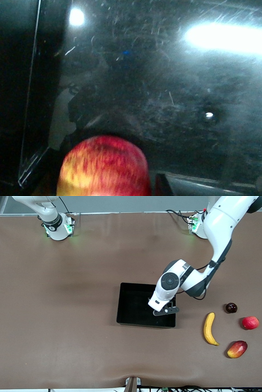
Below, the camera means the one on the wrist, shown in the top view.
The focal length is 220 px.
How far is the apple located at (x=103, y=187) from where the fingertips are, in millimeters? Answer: Approx. 39 millimetres.
